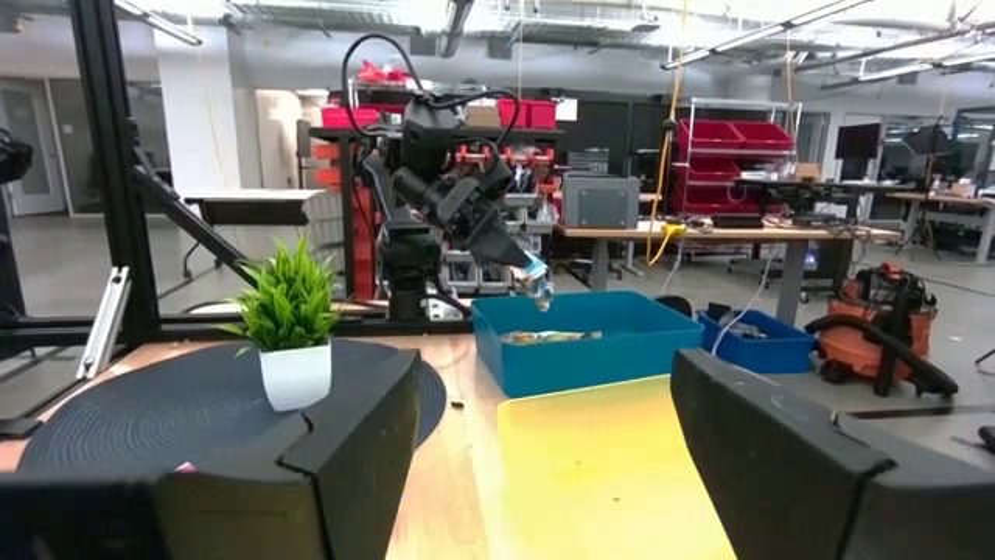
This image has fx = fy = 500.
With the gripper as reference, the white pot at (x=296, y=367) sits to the left.
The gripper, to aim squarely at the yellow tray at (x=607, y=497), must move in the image down.
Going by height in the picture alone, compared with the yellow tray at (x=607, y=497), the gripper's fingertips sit higher.
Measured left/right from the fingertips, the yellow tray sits 0.072 metres to the right.
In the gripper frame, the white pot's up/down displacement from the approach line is 0.191 metres down.
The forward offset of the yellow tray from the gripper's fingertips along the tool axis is 0.210 metres.
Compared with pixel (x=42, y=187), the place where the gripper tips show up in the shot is lower.
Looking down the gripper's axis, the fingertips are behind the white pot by 0.328 metres.
